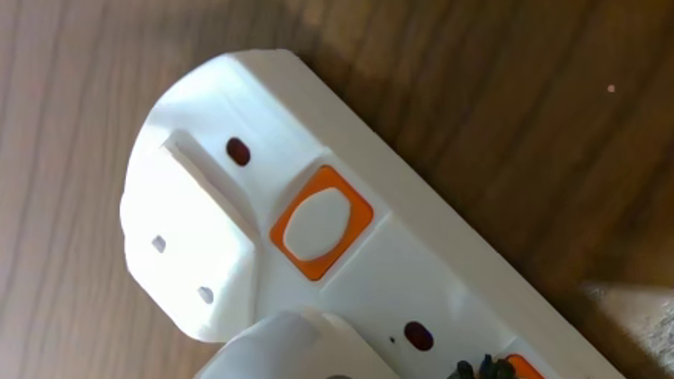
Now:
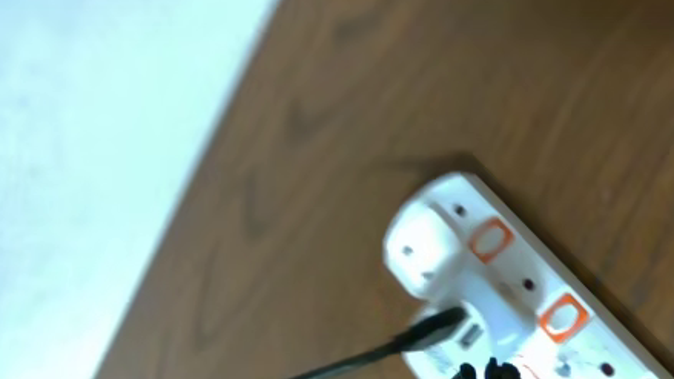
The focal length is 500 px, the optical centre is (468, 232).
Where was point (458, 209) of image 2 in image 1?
[234, 148]
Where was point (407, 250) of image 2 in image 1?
[159, 243]
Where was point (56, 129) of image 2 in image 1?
out of view
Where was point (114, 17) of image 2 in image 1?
out of view
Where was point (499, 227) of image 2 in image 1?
[338, 191]
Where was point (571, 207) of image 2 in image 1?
[517, 125]
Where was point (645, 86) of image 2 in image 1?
out of view
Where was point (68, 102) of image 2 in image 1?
out of view
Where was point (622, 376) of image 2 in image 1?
out of view
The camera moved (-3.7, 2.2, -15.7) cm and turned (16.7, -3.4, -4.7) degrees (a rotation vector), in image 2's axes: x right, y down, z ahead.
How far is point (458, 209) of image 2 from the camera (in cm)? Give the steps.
In image 1: (234, 148)
Lens distortion: small
Without the rotation = (234, 148) rotated by (-16.7, 3.4, 4.7) degrees = (273, 278)
Disparity in x = 273 − 458 = -185 px
Pixels from centre = 273 − 468 = -195 px
Depth = (focal length × move right − pixels from centre × move ahead) / disparity = (500 × (-3.7) − (-195) × (-15.7)) / (-185) = (-1850 − 3061.5) / (-185) = -4911.5 / (-185) = 26.5 cm
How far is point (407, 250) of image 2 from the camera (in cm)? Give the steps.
In image 1: (159, 243)
Lens distortion: small
Without the rotation = (159, 243) rotated by (-16.7, 3.4, 4.7) degrees = (181, 366)
Disparity in x = 181 − 407 = -226 px
Pixels from centre = 181 − 468 = -287 px
Depth = (focal length × move right − pixels from centre × move ahead) / disparity = (500 × (-3.7) − (-287) × (-15.7)) / (-226) = (-1850 − 4505.9) / (-226) = -6355.9 / (-226) = 28.1 cm
